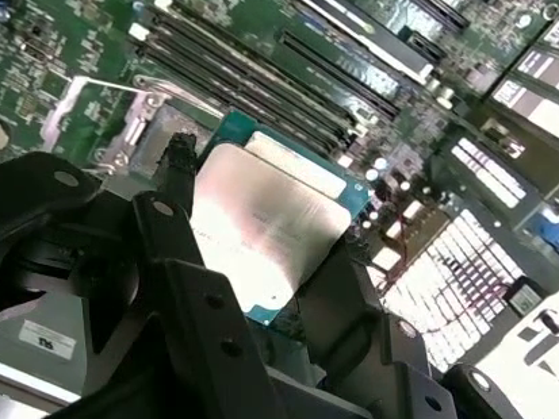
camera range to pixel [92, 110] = 0.337 meters.
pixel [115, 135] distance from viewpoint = 0.333 meters.
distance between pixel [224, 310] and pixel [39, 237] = 0.037 meters.
